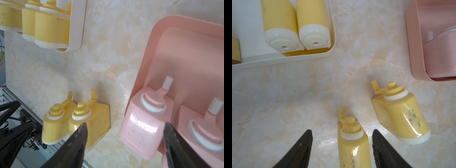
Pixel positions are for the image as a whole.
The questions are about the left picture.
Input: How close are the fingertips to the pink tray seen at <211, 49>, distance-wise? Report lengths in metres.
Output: ~0.158 metres
